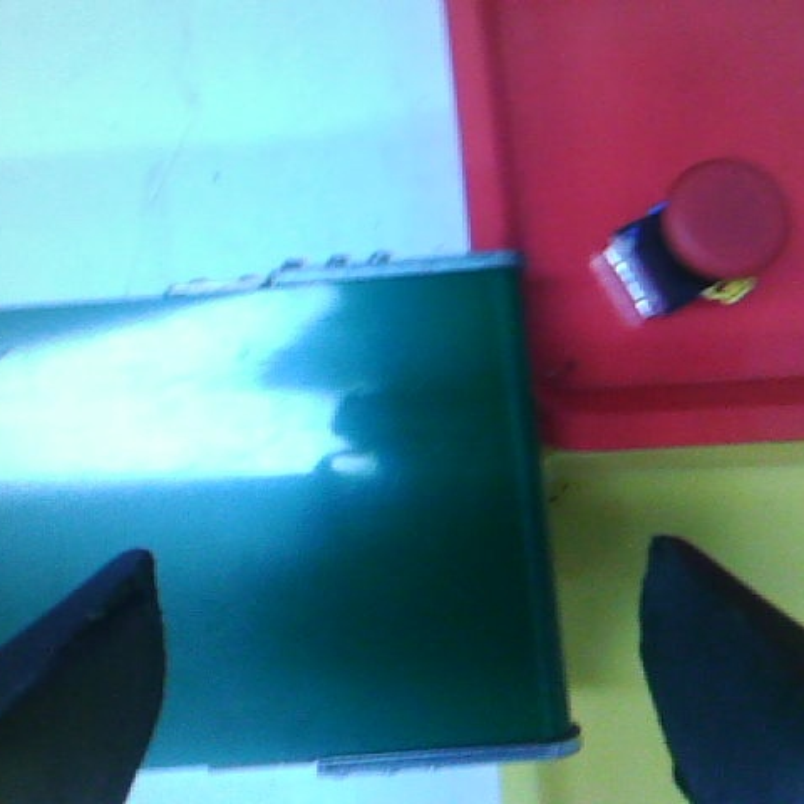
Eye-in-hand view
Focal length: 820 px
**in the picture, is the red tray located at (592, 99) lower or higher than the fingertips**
higher

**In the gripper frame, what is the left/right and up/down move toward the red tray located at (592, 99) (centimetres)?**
7.4 to the right / 6.0 up

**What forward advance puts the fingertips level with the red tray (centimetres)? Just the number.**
25.8

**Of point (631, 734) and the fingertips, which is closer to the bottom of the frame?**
point (631, 734)

